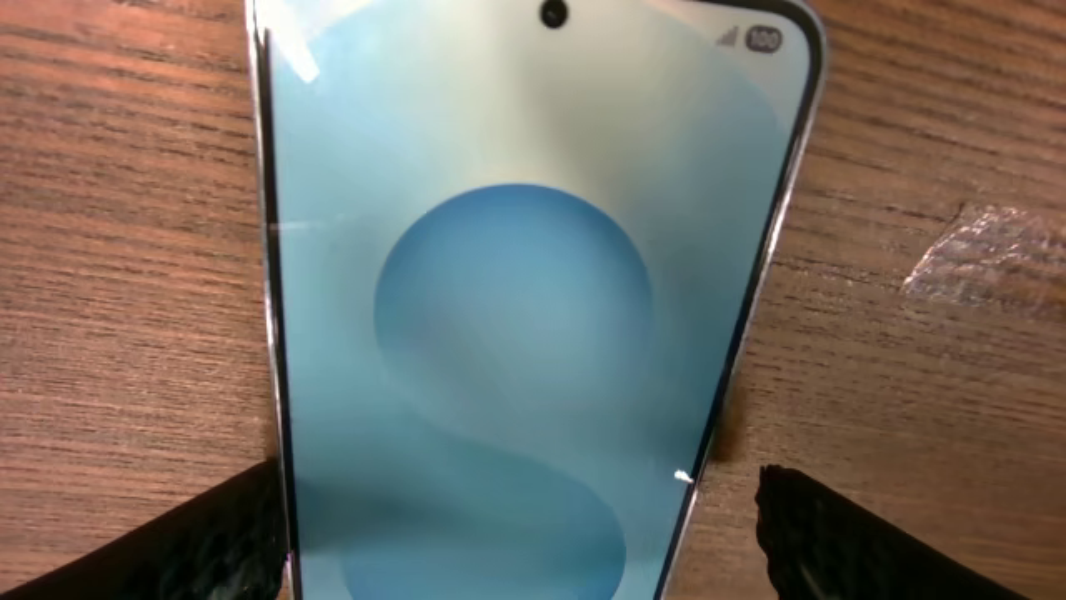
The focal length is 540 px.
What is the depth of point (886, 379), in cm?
9.9
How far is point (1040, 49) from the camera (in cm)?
7.8
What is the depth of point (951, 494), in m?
0.112
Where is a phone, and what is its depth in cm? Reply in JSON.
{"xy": [530, 150], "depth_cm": 7.3}
